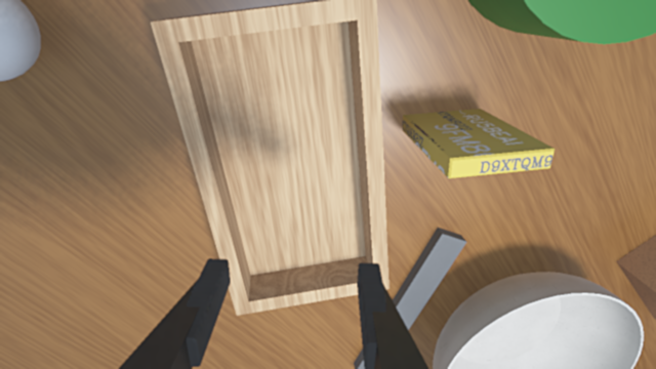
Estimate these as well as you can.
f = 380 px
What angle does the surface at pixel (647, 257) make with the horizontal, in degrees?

~90 degrees

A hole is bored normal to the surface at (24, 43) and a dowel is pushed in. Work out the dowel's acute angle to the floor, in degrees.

~16 degrees

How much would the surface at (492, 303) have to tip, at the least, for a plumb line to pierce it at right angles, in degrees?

~81 degrees

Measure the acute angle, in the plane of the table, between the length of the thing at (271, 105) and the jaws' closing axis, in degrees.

~82 degrees

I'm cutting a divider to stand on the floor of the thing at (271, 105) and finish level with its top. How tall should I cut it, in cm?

~2.3 cm

